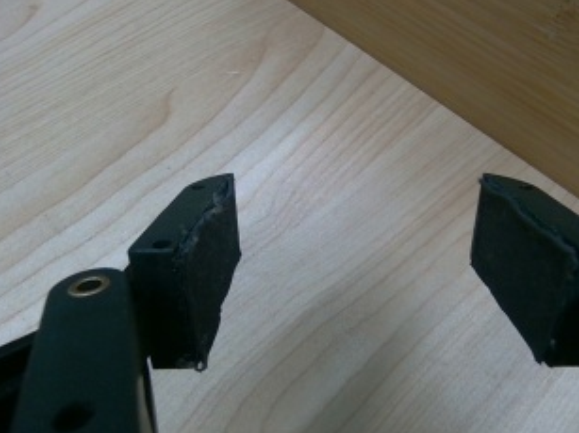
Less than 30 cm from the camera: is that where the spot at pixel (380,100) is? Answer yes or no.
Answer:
Yes.
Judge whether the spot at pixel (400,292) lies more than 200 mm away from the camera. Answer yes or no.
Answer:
No.
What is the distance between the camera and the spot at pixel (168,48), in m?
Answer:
0.190 m or so.
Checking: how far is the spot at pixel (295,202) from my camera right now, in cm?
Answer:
About 14.7 cm from the camera.
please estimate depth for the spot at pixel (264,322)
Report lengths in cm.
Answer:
12.8 cm.
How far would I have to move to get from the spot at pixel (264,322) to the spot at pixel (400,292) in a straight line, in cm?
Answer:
Close to 4.4 cm.
